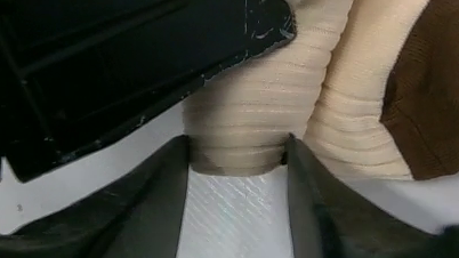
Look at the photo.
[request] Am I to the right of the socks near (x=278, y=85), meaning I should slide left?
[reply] no
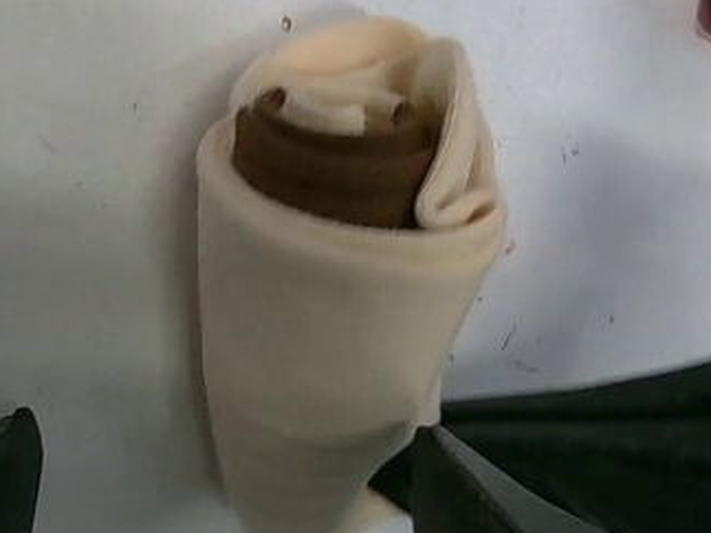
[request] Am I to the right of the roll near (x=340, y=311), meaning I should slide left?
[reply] no
